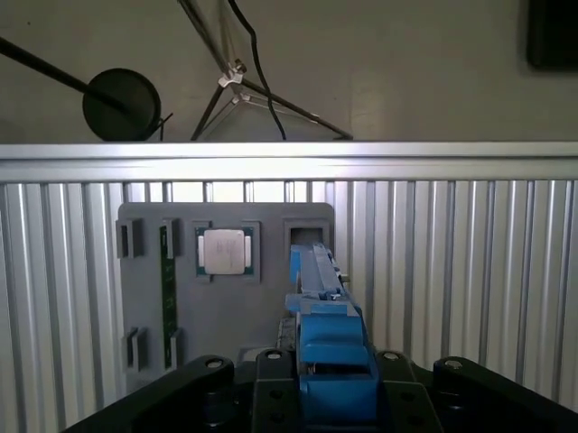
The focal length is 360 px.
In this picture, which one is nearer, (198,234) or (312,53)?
(198,234)

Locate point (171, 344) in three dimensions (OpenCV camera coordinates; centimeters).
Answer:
(-10.9, 11.4, 33.0)

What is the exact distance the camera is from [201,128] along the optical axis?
2.944 ft

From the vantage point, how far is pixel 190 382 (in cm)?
9.7

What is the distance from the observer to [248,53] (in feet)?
3.665

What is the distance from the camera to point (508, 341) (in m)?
0.360

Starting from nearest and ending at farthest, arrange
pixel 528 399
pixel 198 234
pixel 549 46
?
pixel 528 399
pixel 198 234
pixel 549 46

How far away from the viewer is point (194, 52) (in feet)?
3.644

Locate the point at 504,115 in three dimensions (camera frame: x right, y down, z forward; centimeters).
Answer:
(70.0, -34.6, 114.9)

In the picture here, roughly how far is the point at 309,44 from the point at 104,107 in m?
0.657

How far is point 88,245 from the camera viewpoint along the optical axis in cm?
34.5

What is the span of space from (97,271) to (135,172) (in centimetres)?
10.4

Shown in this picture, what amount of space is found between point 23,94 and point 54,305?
3.566 feet

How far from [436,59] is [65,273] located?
1195mm

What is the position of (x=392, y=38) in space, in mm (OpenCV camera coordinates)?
(330, -585, 1132)

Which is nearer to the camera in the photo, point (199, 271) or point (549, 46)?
point (199, 271)

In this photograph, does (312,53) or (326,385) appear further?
(312,53)

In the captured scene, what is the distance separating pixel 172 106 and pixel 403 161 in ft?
3.115

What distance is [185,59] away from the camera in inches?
43.72

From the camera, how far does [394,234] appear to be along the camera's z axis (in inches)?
13.90

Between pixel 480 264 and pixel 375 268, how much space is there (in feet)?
0.350

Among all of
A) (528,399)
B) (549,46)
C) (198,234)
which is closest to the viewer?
(528,399)

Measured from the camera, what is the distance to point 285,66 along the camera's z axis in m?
1.121
